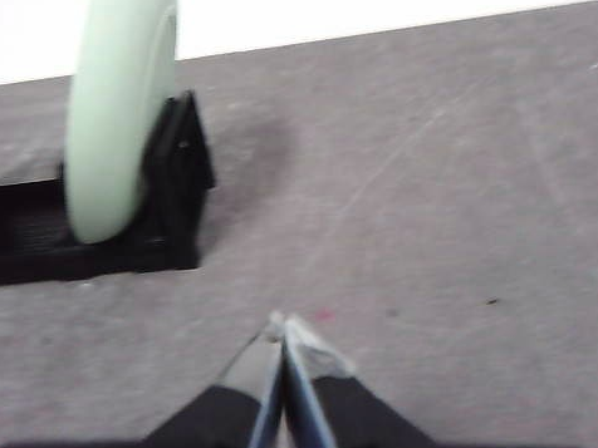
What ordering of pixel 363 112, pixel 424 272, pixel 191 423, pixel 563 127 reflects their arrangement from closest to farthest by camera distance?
pixel 191 423 → pixel 424 272 → pixel 563 127 → pixel 363 112

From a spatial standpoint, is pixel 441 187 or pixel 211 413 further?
pixel 441 187

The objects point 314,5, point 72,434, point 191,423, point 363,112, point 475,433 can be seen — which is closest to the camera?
point 191,423

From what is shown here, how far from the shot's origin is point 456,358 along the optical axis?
275mm

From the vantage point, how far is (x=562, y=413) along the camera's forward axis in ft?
0.797

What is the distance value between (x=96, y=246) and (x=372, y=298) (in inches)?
6.96

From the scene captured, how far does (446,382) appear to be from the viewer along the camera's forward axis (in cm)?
26.4

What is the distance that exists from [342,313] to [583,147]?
0.785ft

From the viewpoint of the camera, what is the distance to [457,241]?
34.9 cm

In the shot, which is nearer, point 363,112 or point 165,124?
point 165,124

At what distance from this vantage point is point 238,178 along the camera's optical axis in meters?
0.456

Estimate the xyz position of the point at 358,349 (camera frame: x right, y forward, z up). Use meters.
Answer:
(0.030, 0.288, -0.064)

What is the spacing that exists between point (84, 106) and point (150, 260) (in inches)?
4.88

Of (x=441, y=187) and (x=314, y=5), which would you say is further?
(x=314, y=5)

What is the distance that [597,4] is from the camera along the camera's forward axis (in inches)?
27.55

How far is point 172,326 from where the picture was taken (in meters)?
0.320

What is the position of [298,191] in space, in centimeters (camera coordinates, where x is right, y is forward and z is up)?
(0.0, 42.7, 2.5)

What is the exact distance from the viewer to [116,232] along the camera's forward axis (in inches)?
13.67

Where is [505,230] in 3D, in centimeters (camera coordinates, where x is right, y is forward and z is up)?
(12.7, 35.2, -0.4)

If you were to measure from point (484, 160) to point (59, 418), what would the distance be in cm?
32.9

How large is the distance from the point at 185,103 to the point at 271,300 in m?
0.157

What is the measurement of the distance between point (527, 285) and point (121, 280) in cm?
24.4

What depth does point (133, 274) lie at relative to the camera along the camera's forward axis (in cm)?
36.8
